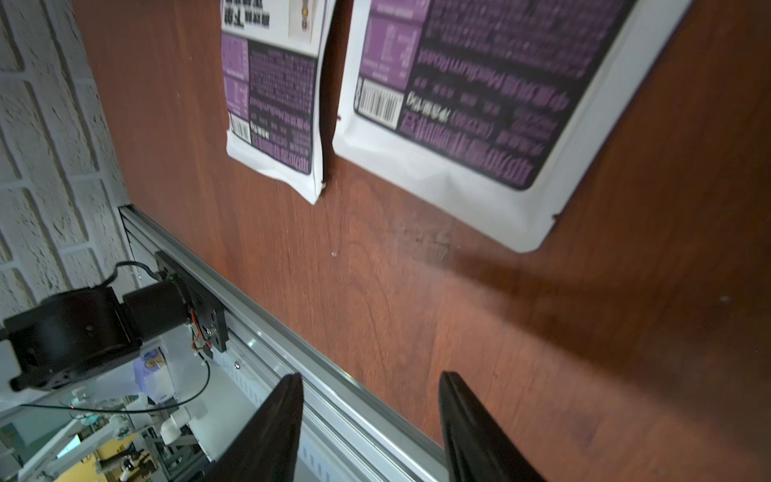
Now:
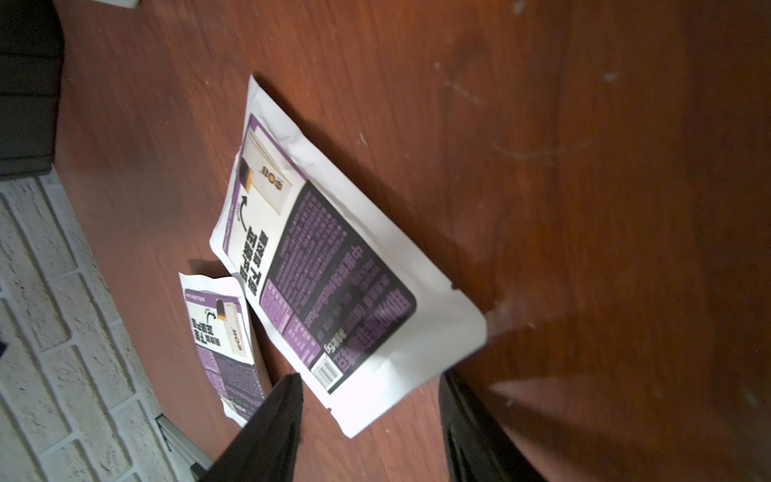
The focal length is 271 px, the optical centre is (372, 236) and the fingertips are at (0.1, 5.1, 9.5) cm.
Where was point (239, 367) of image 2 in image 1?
[288, 62]
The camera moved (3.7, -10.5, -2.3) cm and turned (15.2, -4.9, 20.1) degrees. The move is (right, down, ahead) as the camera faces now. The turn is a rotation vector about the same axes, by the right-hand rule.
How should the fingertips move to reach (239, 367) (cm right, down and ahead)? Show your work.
In image 1: (288, 62)
Lens distortion: small, but non-square pixels can throw off triangulation
Depth by eye ≈ 17.4 cm
Right of the camera ≈ -8.5 cm
Down from the camera ≈ 7.9 cm
Offset = (right, down, depth) - fingertips = (-8.5, 7.9, 17.4) - (0.1, 5.1, 9.5) = (-8.6, 2.8, 7.9) cm
If I closed now, would that point be between the fingertips? no
